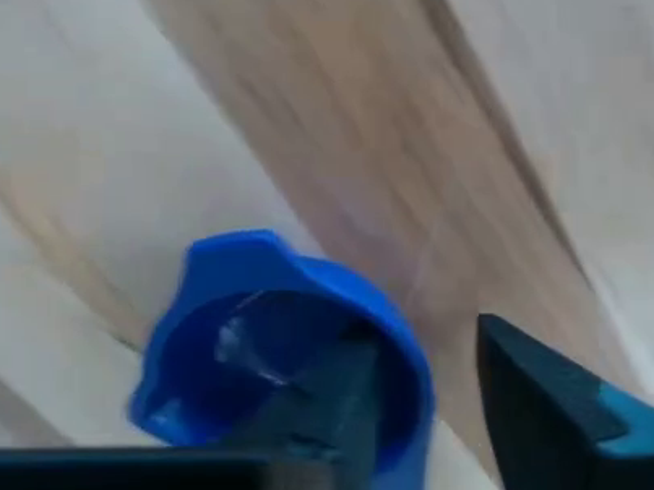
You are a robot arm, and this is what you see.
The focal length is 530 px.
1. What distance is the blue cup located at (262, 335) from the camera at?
10.6 cm
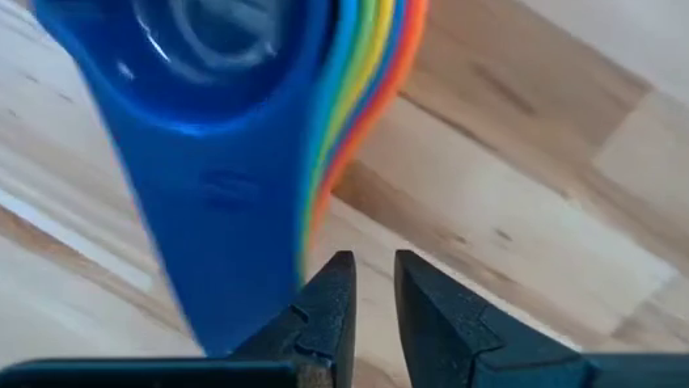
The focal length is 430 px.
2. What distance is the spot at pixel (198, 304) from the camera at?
11.2 cm
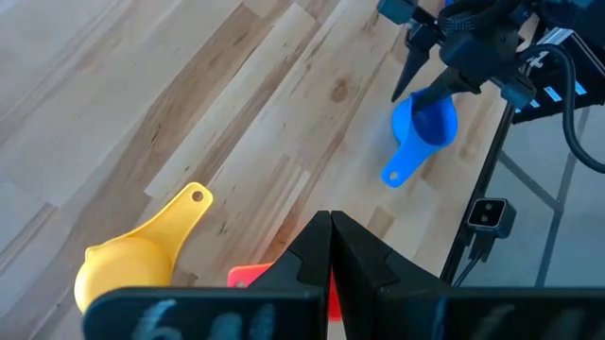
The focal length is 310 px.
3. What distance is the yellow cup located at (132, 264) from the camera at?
24.2 cm
